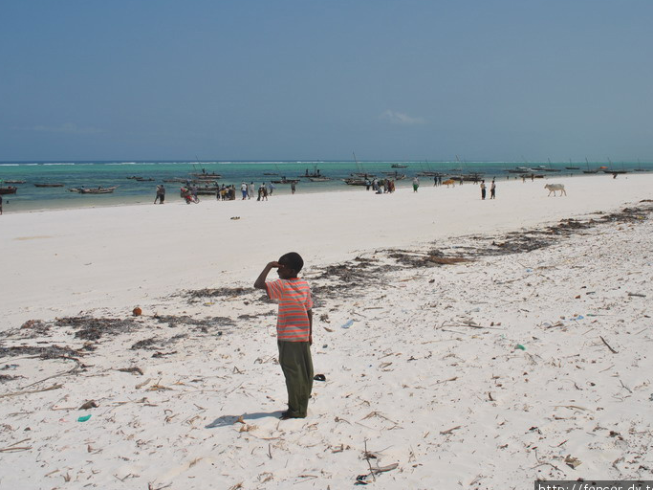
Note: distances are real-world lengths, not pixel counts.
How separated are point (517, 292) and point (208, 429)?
19.0 feet

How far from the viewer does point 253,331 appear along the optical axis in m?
7.66

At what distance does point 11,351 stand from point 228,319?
2914 mm

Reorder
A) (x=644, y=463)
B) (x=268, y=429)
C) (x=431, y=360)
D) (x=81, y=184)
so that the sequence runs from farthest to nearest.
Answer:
(x=81, y=184) → (x=431, y=360) → (x=268, y=429) → (x=644, y=463)

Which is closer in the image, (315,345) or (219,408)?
(219,408)

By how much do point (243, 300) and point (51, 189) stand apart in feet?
198

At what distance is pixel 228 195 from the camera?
39907 mm

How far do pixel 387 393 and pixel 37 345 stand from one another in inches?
192

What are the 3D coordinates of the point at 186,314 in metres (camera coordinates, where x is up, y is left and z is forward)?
(-1.14, 2.29, 8.68)

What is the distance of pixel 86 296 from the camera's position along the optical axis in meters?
10.3

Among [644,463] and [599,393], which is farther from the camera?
[599,393]

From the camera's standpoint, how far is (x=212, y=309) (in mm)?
8952

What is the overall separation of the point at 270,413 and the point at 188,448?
84 cm

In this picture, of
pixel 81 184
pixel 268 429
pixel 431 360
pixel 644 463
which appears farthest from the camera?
pixel 81 184

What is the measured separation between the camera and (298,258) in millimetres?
4579

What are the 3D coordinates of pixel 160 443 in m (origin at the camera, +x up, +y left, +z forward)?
(-1.69, 1.41, 4.50)

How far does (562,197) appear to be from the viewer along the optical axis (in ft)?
114

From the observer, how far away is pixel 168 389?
5.59 metres

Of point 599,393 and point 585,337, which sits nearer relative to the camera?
point 599,393

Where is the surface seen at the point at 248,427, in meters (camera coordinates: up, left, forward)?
(-1.61, 0.69, 4.67)

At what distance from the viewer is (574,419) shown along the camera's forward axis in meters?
4.28

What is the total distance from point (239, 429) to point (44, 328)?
4.76m

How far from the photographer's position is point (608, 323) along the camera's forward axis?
21.1ft
